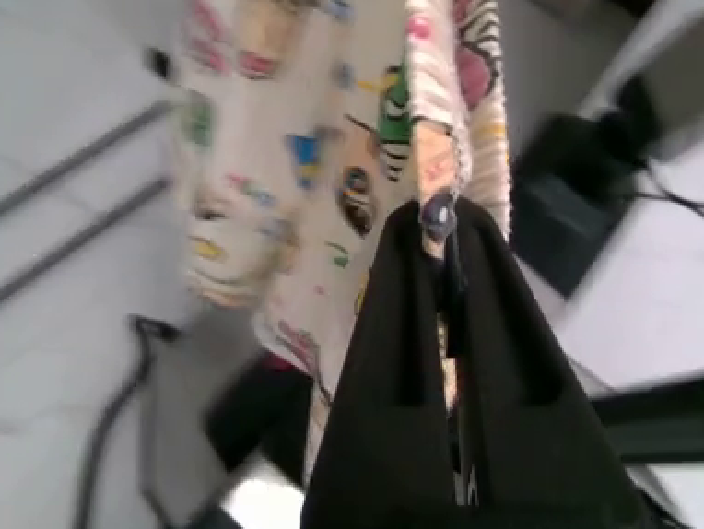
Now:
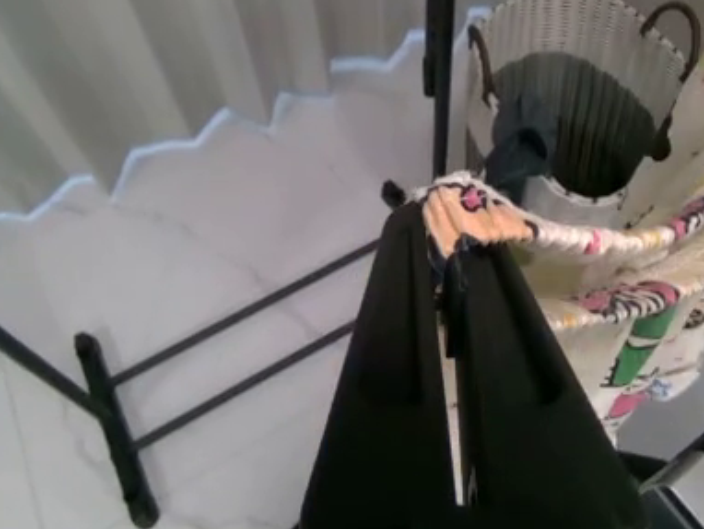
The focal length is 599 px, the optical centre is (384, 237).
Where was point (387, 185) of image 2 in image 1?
[152, 54]
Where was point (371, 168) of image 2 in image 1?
[127, 35]
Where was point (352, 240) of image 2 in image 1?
[125, 112]
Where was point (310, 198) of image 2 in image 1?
[64, 72]
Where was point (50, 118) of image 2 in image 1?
out of view
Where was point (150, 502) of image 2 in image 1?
out of view
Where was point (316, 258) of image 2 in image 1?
[83, 137]
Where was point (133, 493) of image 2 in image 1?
out of view
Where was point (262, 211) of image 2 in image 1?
[6, 91]
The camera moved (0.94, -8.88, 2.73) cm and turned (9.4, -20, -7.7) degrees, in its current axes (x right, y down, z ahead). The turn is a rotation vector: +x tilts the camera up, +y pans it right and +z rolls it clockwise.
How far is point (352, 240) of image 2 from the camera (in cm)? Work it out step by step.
Same point in image 1: (125, 112)
Lens distortion: small
Corrected for the turn = (125, 112) rotated by (-9.4, 20, 7.7) degrees = (362, 201)
Disparity in y = 201 - 240 = -39 px
Pixels from centre = 201 - 237 = -36 px
Depth = (focal length × move down - pixels from centre × move ahead) / disparity = (599 × (-8.88) - (-36) × 2.73) / (-39) = (-5319.12 - (-98.28)) / (-39) = -5220.84 / (-39) = 133.9 cm
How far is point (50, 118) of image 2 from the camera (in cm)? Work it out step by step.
Same point in image 1: out of view, so can't triangulate
Depth by eye ≈ 125.2 cm
